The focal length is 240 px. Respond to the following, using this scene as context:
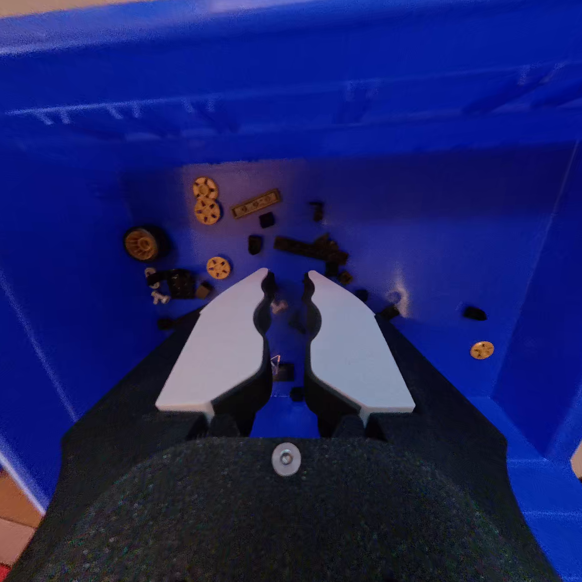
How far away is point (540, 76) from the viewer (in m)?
0.068

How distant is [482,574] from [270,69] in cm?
10.5

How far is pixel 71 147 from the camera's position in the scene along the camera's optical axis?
10.6 cm

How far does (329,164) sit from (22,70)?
12.2cm

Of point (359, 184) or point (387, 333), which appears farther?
point (359, 184)

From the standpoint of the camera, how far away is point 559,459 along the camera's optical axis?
0.155 metres

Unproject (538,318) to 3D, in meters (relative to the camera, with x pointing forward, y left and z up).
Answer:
(0.156, -0.158, -0.017)

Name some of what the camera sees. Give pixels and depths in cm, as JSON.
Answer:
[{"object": "tan spoked wheel disc", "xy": [218, 267], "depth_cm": 16.6}]

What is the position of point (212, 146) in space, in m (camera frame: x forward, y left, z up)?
(0.114, 0.037, 0.068)

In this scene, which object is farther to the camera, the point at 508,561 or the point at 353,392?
the point at 353,392

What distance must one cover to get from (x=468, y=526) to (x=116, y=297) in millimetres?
179

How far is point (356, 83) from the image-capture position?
0.067 metres

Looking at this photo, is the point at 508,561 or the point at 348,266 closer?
the point at 508,561

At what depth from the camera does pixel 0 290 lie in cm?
9.8

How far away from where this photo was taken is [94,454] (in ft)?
0.172

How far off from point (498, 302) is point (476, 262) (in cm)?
3.6

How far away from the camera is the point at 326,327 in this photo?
3.47 inches

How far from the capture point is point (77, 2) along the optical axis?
0.124 meters
